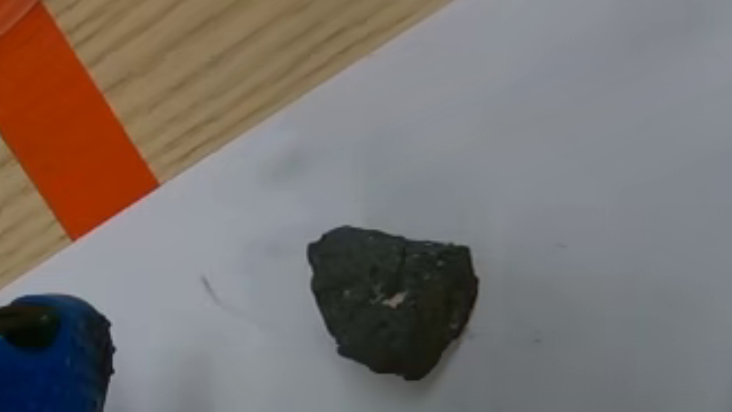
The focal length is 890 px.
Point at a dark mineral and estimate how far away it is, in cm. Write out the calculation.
Position in the image: (395, 298)
Edges: (314, 291), (467, 318)
Size in the image = sqrt((467 - 314)**2 + (318 - 291)**2) = 155 px
Real size ~ 2.6 cm
Depth = focal length * real size / size in the image = 890 * 2.6 / 155 = 14.9 cm
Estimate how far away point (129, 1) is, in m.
0.147
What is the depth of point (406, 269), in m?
0.140
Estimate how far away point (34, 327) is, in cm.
10.0
